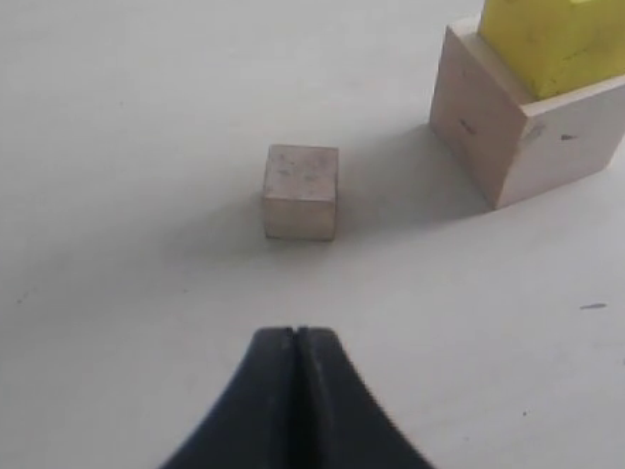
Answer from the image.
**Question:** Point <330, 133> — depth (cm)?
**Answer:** 44.9 cm

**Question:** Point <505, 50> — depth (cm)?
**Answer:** 36.6 cm

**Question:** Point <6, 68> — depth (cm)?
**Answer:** 48.6 cm

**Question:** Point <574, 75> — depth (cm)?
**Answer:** 34.8 cm

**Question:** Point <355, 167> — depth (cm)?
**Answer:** 43.2 cm

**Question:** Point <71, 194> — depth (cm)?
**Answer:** 42.3 cm

